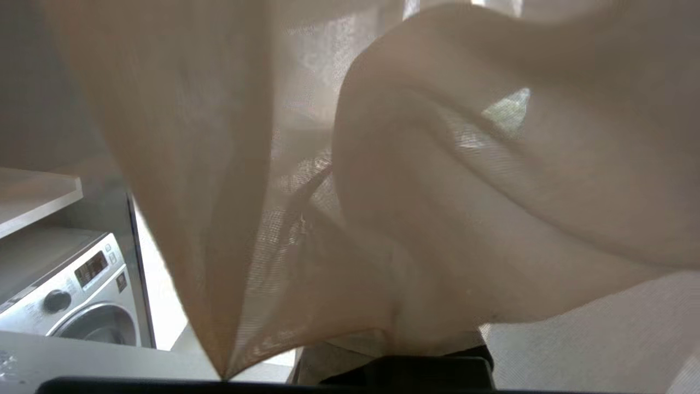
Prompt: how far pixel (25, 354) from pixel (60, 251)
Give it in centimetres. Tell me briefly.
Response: My estimate is 95.4 centimetres.

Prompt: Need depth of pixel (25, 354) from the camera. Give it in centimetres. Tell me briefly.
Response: 28.2 centimetres.

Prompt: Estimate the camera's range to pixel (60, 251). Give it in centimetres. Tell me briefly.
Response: Its depth is about 102.7 centimetres.

